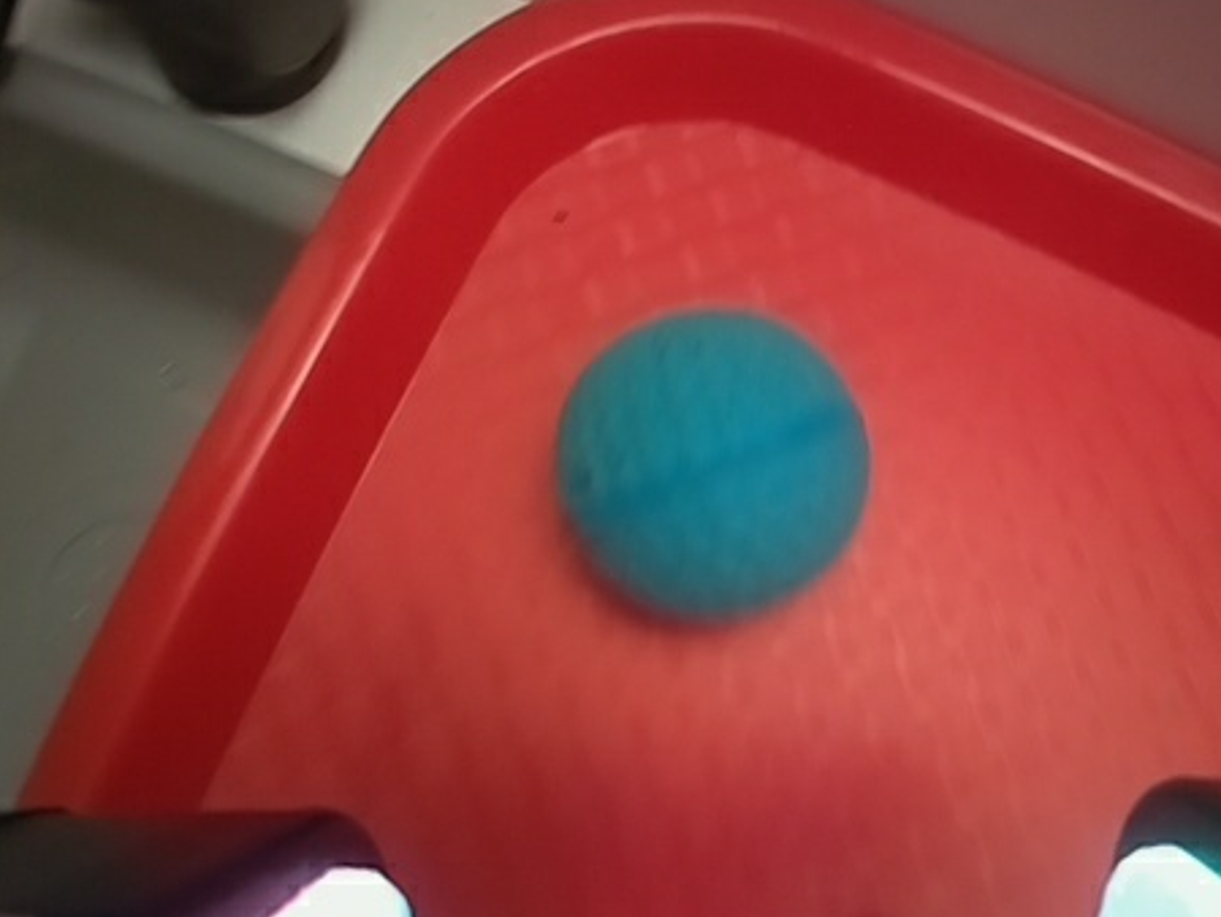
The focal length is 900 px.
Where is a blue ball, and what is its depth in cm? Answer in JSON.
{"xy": [709, 462], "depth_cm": 10.3}
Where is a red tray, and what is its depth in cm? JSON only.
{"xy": [307, 402], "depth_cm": 12.5}
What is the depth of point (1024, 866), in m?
0.13
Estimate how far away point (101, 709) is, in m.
0.11
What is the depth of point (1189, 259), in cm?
14.0
